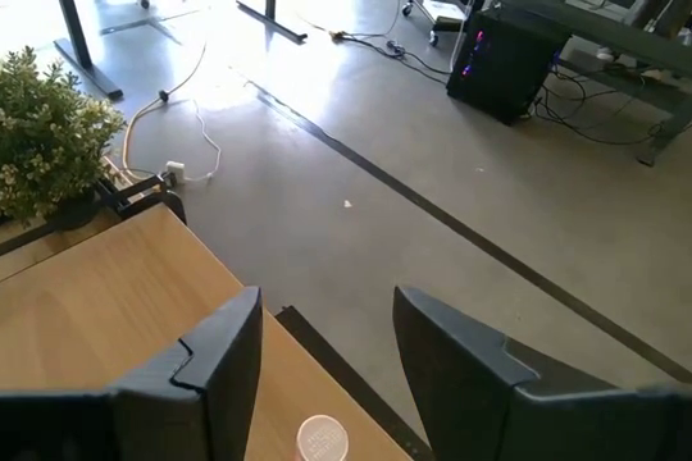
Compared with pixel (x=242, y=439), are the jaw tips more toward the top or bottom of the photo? top
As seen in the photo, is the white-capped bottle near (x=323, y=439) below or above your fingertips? below
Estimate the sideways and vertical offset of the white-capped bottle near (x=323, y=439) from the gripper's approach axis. 0.1 in to the right; 4.6 in down
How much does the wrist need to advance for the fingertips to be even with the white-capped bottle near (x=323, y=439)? 2.5 in
